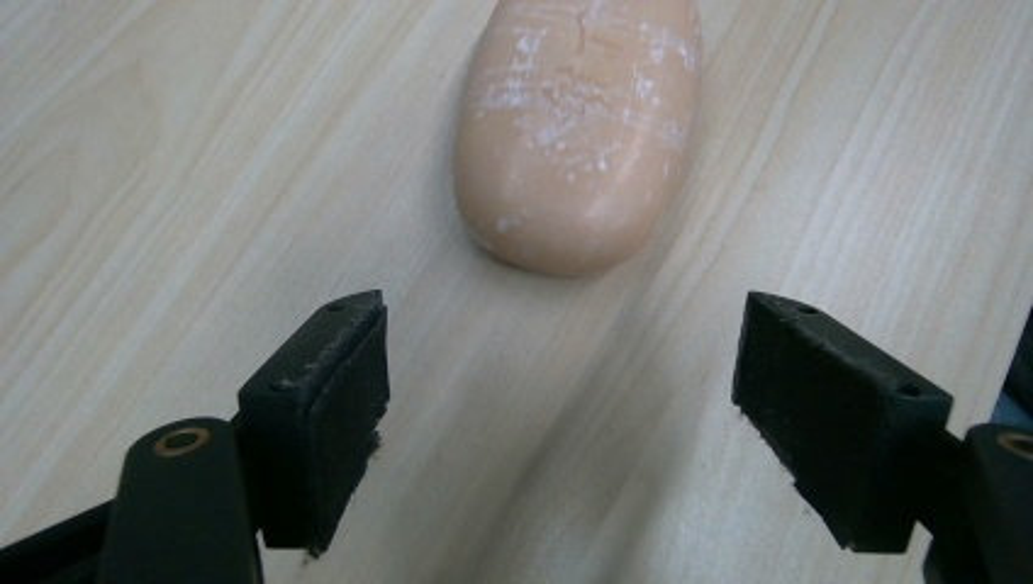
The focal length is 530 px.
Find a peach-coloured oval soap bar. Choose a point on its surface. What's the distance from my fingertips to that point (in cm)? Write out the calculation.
Where the fingertips would meet: at (561, 327), depth ≈ 11.4 cm
Peach-coloured oval soap bar: at (583, 83), depth ≈ 12.2 cm
Ahead = object depth - fingertip depth = 12.2 - 11.4 = 0.8 cm
Right of the fingertips ≈ 0.6 cm
Down from the fingertips ≈ -5.6 cm
Straight-line distance = sqrt(ahead^2 + right^2 + down^2) = sqrt(0.8^2 + 0.6^2 + (-5.6)^2) = 5.7 cm
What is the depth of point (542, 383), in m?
0.136
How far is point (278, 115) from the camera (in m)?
0.152
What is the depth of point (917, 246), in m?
0.143
